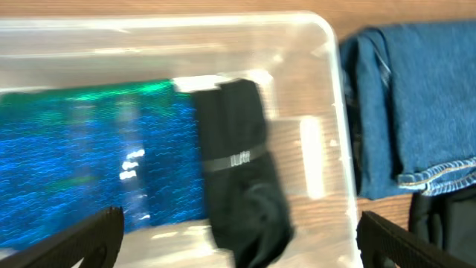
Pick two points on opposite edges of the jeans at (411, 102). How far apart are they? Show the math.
Actual size ≈ 23.8 cm
Endpoints: (407, 24), (416, 190)
Size in the image = √((416 − 407)² + (190 − 24)²) = 166 px
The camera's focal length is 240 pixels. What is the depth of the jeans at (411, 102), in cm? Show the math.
Depth = focal length × actual size / size in the image = 240 × 23.8 / 166 = 34.4 cm
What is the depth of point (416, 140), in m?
0.322
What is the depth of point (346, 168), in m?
0.224
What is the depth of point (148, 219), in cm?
26.4
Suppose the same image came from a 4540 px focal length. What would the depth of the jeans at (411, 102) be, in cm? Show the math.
Depth = focal length × actual size / size in the image = 4540 × 23.8 / 166 = 650.9 cm
